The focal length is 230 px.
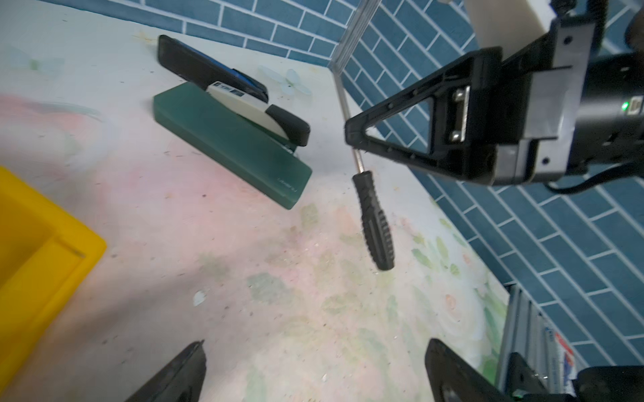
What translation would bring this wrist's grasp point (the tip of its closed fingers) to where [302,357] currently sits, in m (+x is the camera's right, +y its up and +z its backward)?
(-0.011, -0.076, -0.119)

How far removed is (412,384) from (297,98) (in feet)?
1.555

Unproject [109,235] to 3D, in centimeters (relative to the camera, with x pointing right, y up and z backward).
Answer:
(-17.0, -1.6, -18.7)

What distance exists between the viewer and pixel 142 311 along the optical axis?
17.3cm

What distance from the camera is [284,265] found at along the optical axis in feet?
0.827

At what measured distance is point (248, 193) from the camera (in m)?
0.278

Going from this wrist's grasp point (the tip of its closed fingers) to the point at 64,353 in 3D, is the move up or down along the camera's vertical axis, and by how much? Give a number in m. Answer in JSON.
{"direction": "down", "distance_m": 0.032}

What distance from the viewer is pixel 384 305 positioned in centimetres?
29.6

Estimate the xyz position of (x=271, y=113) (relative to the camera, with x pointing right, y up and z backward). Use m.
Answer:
(-0.057, 0.124, -0.292)

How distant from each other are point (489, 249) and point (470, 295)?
0.200m

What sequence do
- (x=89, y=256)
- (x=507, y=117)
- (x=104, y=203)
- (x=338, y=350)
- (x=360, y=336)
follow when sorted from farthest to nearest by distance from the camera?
(x=360, y=336) → (x=338, y=350) → (x=104, y=203) → (x=89, y=256) → (x=507, y=117)

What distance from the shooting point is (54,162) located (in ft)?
0.637

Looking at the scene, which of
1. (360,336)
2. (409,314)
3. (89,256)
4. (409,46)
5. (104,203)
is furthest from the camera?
(409,46)

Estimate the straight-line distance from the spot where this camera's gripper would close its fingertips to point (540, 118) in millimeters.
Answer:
134

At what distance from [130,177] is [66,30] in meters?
0.213

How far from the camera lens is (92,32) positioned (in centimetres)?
28.7

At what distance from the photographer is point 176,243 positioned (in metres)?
0.210

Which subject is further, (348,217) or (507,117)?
(348,217)

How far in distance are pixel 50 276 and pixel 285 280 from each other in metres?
0.170

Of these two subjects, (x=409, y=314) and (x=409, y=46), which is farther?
(x=409, y=46)

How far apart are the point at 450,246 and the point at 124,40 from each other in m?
0.635

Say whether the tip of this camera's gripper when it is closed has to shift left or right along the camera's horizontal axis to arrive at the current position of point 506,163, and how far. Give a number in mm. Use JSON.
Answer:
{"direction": "right", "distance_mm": 92}

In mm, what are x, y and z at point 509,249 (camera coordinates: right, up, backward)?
(450, -74, -519)

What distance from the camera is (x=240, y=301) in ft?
0.695

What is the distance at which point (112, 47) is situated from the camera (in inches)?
11.45

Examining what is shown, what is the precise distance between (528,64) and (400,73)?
1.832 feet

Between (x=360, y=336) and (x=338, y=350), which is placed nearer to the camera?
(x=338, y=350)
